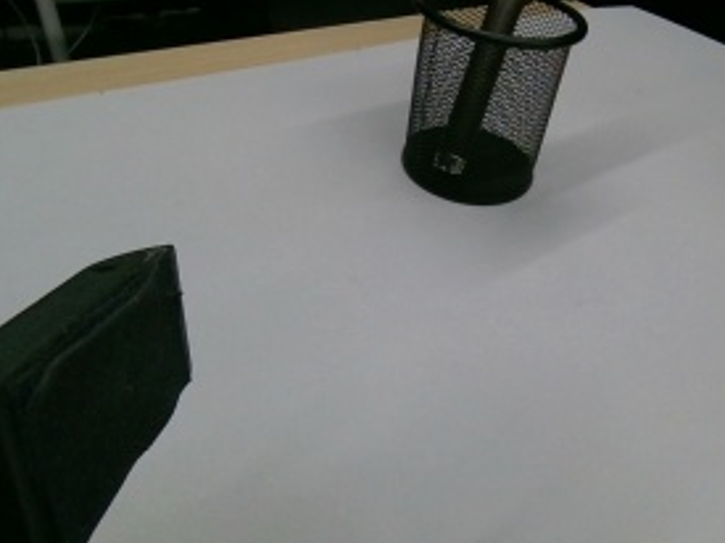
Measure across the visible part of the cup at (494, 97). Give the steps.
True span ≈ 7.5 cm
Edges: (415, 77), (551, 112)
Span in pixels = √((551 - 415)² + (112 - 77)²) = 140 px
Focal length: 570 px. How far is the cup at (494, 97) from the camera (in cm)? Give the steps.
Depth = focal length · true span / span in pixels = 570 · 7.5 / 140 = 30.5 cm
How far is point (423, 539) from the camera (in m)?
0.189
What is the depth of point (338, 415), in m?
0.219
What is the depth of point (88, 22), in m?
1.766
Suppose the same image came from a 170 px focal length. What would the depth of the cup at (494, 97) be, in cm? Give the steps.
Depth = focal length · true span / span in pixels = 170 · 7.5 / 140 = 9.1 cm
